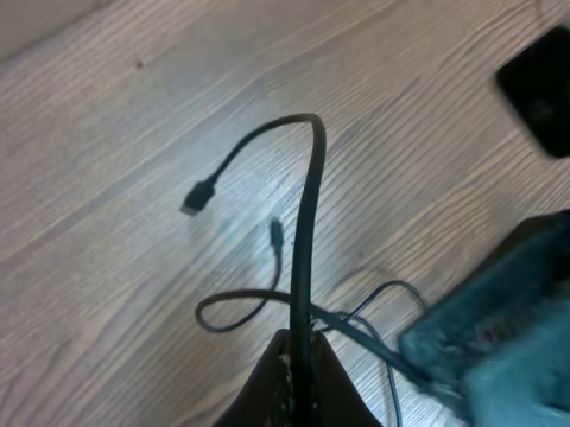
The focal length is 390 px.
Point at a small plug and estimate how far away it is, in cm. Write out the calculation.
Pixel: (200, 196)
Endpoints: (186, 213), (210, 181)
Apparent span = sqrt((210 - 186)^2 + (213 - 181)^2) = 40 px
Real span ≈ 4.0 cm
Depth = focal length * real span / apparent span = 390 * 4.0 / 40 = 39.0 cm
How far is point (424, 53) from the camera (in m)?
0.452
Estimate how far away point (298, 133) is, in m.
0.412
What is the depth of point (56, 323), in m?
0.347
